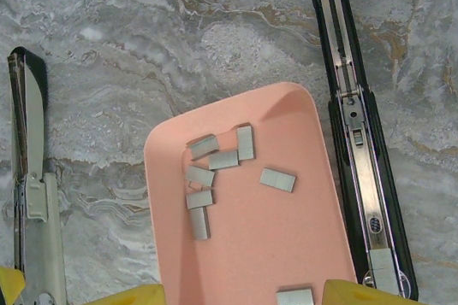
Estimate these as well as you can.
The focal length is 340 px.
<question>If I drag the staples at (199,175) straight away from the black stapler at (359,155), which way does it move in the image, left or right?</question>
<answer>Left</answer>
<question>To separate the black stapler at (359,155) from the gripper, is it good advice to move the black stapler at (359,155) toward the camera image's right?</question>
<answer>Yes</answer>
